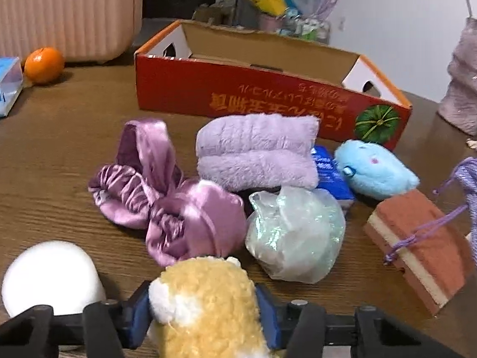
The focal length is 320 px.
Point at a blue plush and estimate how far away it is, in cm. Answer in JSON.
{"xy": [372, 170], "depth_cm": 25.5}
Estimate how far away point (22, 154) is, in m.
0.287
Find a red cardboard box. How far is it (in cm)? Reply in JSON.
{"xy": [194, 67], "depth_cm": 31.4}
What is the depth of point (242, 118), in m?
0.211
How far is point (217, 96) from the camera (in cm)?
33.7
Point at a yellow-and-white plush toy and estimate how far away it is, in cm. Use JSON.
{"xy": [206, 327], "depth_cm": 11.2}
